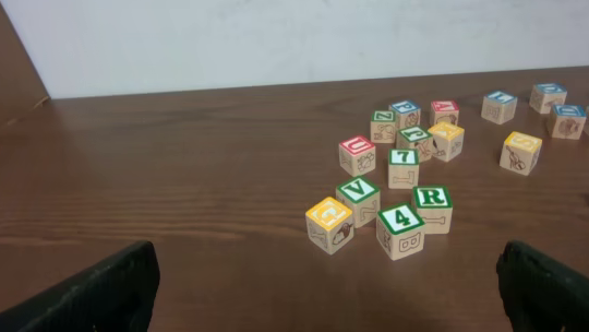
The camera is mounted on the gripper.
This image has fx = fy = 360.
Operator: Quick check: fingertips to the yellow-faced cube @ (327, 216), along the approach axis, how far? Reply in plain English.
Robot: Looking down the gripper's axis, the fingertips are behind the yellow-faced cube @ (327, 216) by 16.6 cm.
